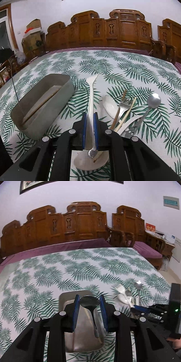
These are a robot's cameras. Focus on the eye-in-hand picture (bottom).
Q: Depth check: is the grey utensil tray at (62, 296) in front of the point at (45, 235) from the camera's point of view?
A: Yes
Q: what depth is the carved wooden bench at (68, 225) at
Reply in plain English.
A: In camera coordinates, the carved wooden bench at (68, 225) has a depth of 114.9 centimetres.
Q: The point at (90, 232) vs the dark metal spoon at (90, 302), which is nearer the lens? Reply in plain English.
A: Weighing the point at (90, 232) against the dark metal spoon at (90, 302) for camera distance, the nearer is the dark metal spoon at (90, 302).
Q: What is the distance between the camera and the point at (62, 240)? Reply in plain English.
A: The point at (62, 240) sits 121.8 centimetres from the camera.
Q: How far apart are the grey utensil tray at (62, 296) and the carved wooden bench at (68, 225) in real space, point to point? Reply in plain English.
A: Going straight from the grey utensil tray at (62, 296) to the carved wooden bench at (68, 225) covers 119.5 centimetres.
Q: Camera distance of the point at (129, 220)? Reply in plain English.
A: In camera coordinates, the point at (129, 220) has a depth of 122.0 centimetres.
